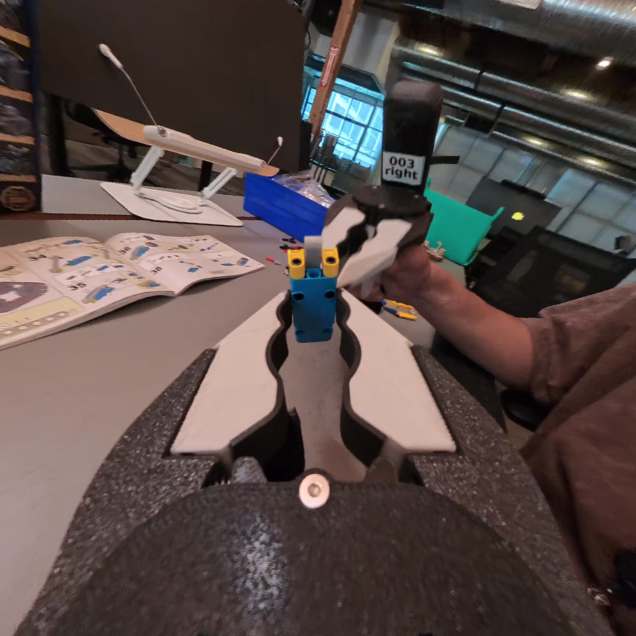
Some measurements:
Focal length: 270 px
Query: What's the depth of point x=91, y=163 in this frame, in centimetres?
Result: approx. 245 cm
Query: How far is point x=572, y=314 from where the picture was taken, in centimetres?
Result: approx. 34 cm
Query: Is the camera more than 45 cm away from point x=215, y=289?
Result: no
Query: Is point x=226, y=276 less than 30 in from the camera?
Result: yes
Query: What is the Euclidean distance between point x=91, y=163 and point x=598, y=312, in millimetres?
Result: approx. 3525 mm
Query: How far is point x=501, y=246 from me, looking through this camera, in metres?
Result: approx. 2.95 m
